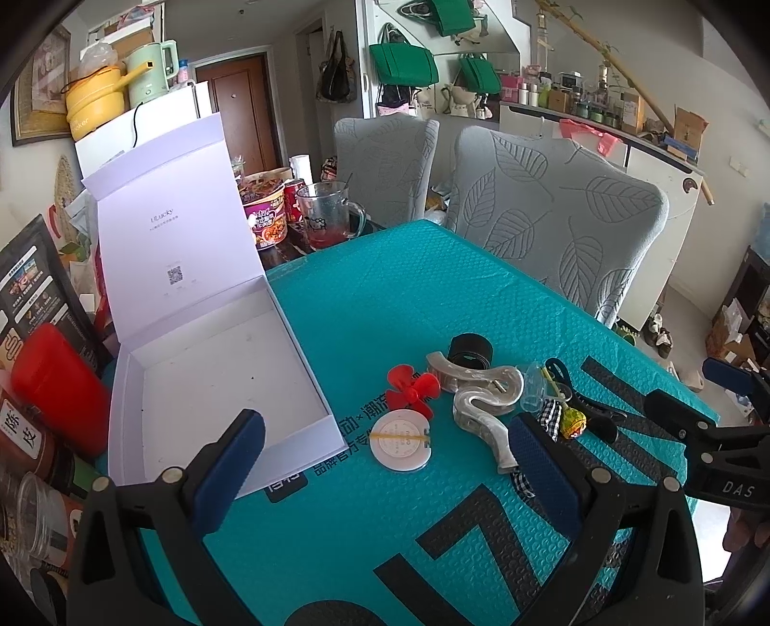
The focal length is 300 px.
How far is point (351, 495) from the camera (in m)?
0.205
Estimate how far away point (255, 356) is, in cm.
31.3
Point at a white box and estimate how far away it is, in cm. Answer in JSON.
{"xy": [212, 385], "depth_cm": 28.4}
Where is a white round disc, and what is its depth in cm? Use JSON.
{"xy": [401, 446], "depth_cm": 22.3}
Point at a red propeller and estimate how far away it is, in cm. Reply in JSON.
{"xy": [412, 388], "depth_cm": 24.6}
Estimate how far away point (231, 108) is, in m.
2.504
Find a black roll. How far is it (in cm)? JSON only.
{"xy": [470, 348], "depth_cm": 25.8}
